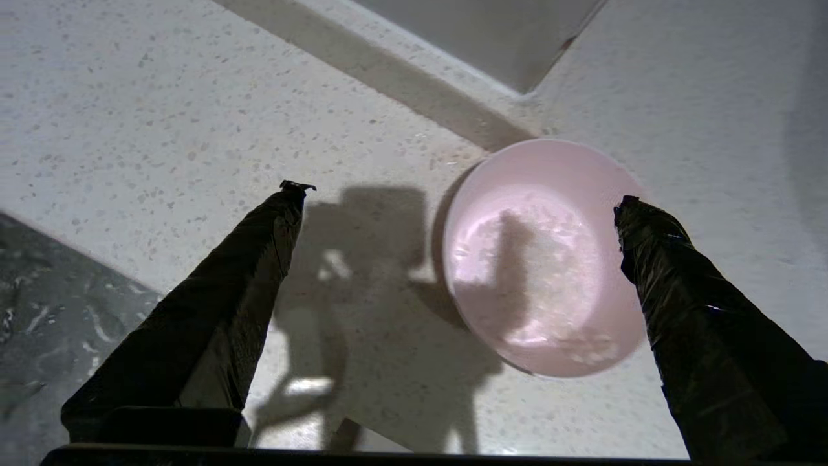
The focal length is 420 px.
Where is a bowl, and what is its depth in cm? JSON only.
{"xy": [541, 290], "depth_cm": 26.0}
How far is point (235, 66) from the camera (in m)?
0.250
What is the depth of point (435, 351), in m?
0.245
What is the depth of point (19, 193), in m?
0.223
